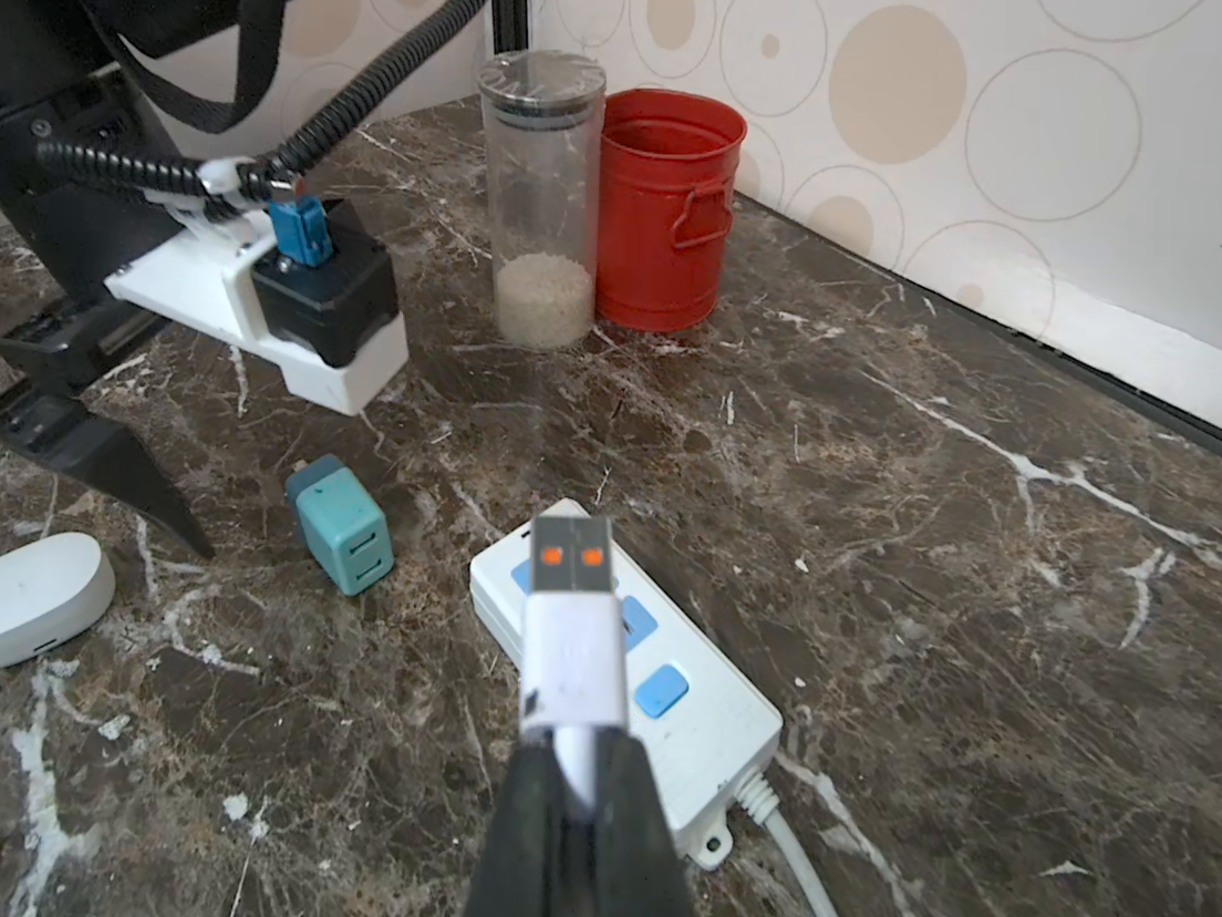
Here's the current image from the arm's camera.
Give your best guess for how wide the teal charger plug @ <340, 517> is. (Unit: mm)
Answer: 34 millimetres
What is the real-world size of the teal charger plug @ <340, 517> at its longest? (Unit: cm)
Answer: 5.9 centimetres
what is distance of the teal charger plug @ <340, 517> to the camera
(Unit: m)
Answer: 0.318 metres
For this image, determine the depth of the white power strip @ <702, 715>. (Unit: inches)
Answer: 10.6 inches
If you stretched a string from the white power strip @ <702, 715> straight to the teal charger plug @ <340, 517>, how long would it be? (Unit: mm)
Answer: 165 millimetres
